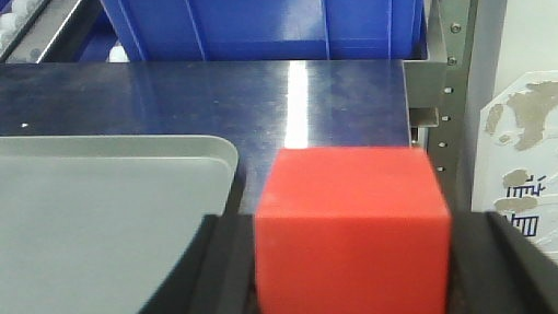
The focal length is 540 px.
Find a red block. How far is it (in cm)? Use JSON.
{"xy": [353, 219], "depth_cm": 9.1}
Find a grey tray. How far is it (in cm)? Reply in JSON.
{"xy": [103, 211], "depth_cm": 39.3}
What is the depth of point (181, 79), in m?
0.548
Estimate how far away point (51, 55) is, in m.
0.616
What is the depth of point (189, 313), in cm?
8.4
